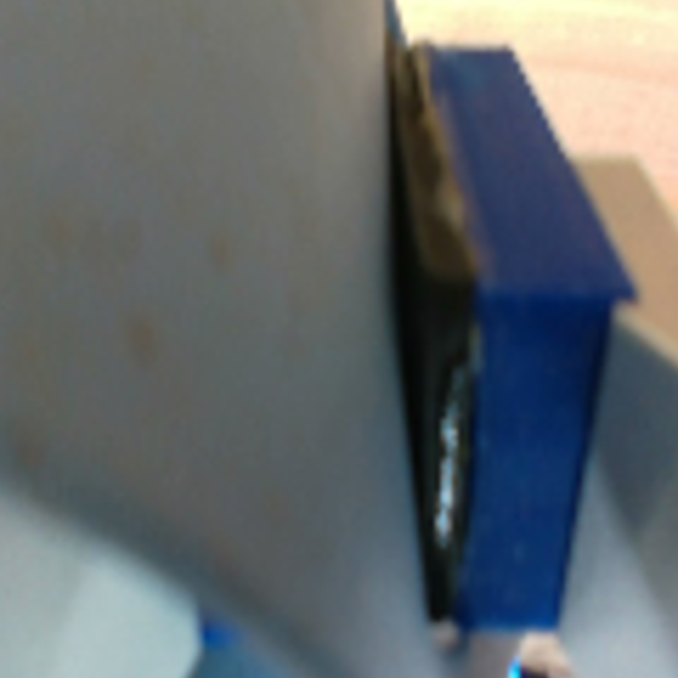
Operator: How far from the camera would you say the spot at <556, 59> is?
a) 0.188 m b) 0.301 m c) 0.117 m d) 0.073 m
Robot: b
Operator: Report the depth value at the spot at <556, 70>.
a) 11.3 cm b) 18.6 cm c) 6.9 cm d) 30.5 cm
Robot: d
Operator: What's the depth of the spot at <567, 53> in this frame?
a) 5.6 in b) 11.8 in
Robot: b
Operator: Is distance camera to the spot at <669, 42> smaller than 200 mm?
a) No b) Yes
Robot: a
